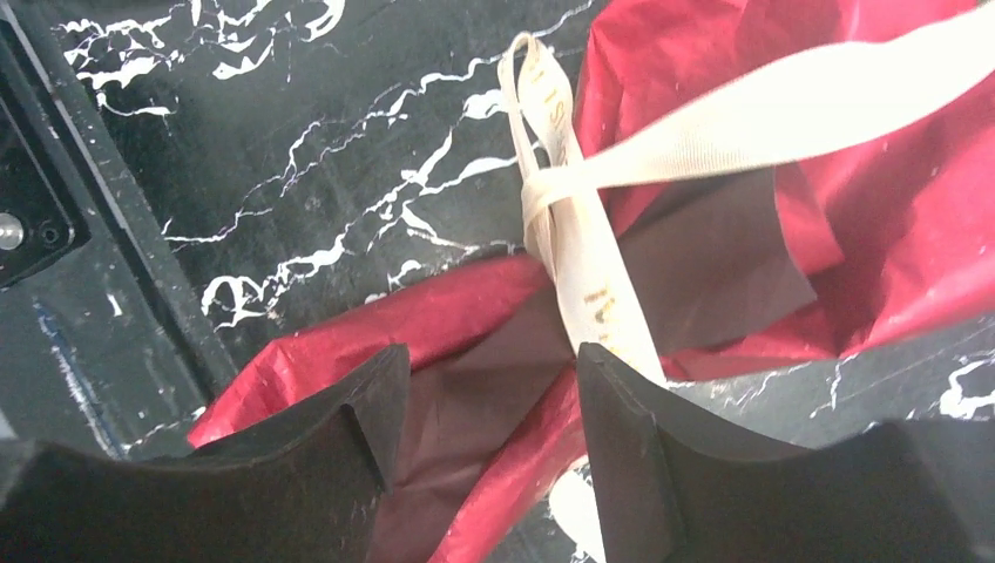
The cream ribbon near (840, 93) has a depth from the camera of 129 millimeters.
Moving straight along its axis, the tool tip reaches the level of the red paper near (902, 280) after 16 millimeters.
The left/right gap between the gripper fingers and the red paper near (902, 280) measures 132 millimeters to the right.
